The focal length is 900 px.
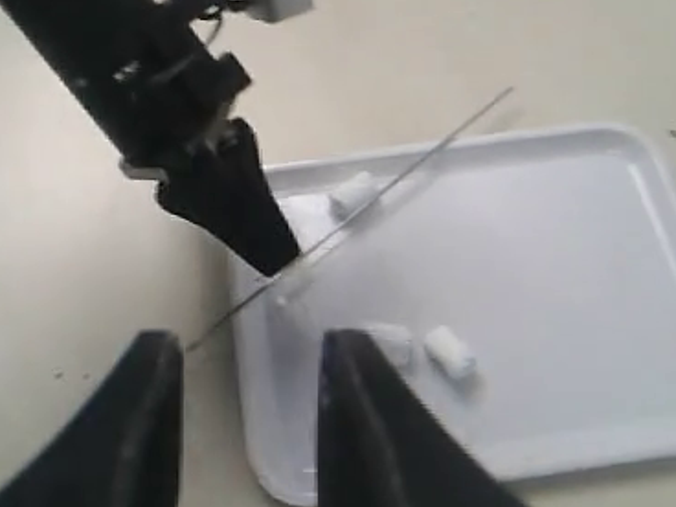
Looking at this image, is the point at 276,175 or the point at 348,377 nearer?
the point at 348,377

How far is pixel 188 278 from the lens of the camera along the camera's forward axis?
0.524 meters

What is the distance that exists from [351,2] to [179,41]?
297mm

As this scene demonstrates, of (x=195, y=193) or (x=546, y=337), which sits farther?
(x=546, y=337)

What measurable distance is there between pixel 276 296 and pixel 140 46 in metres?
0.208

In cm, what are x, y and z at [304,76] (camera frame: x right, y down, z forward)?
(-2.2, -11.7, 59.2)

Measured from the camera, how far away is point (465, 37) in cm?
60.9

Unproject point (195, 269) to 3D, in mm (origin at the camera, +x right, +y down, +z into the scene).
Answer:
(-83, 9, 526)

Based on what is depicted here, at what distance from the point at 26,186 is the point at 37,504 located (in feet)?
1.661

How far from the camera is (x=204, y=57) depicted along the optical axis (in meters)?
0.354

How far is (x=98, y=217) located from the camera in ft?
1.774

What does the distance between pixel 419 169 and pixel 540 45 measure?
0.434ft

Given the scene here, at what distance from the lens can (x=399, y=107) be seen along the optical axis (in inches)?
22.90

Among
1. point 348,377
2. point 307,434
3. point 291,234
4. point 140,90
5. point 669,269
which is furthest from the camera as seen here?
point 669,269

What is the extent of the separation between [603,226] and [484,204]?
6.7cm

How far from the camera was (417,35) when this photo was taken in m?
0.609

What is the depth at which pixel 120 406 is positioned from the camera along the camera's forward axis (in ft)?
0.309

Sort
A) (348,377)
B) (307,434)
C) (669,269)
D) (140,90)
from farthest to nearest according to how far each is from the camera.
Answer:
(669,269) > (307,434) > (140,90) > (348,377)

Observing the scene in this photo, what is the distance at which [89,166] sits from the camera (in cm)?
55.7

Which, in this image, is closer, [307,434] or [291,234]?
[291,234]

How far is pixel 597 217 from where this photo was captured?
0.545 meters

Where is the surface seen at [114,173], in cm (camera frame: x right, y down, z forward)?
(-13.9, -4.9, 55.5)

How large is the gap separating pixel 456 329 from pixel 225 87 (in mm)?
218
